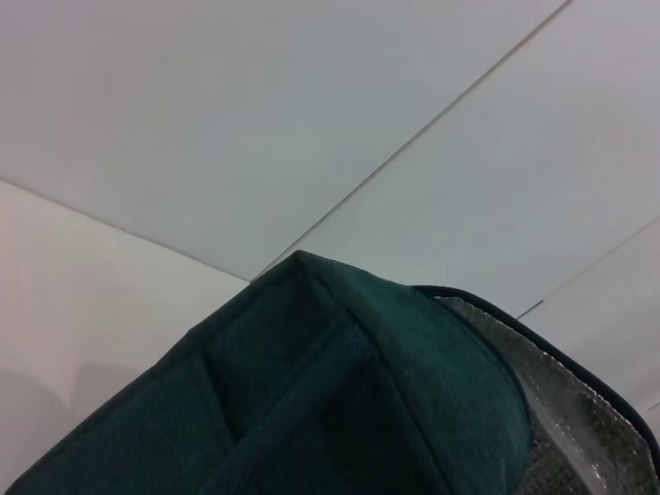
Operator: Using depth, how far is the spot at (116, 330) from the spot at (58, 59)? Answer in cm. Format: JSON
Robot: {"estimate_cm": 15.5}
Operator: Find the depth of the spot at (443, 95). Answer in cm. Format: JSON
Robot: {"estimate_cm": 45.2}
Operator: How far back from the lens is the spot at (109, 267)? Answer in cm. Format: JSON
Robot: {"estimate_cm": 40.9}
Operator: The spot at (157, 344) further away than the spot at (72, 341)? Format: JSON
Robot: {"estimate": true}
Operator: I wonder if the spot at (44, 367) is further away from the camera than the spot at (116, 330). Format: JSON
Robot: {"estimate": false}
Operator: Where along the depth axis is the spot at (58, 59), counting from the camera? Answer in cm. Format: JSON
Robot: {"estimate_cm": 33.9}
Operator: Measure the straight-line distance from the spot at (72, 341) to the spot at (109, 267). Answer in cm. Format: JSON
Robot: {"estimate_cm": 7.8}
